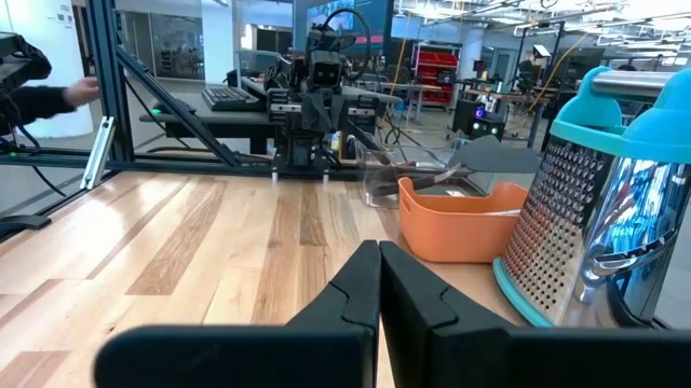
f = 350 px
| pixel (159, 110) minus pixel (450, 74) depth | -3.957 metres. |
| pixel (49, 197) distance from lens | 0.566 metres. |
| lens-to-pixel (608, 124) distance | 0.365 metres. |
